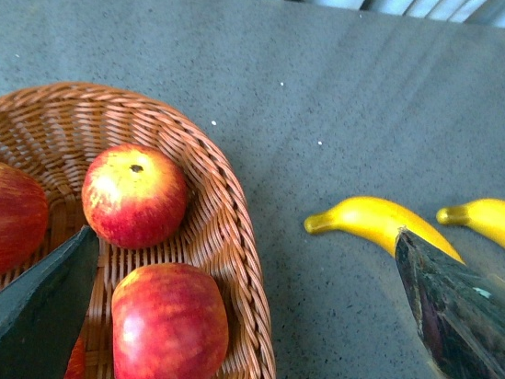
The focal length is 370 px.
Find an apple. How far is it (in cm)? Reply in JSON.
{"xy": [170, 327], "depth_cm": 18.0}
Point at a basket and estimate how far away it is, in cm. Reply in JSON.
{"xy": [48, 131], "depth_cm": 29.4}
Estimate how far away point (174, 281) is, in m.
0.193
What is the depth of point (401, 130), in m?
0.431
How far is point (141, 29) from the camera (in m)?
0.456
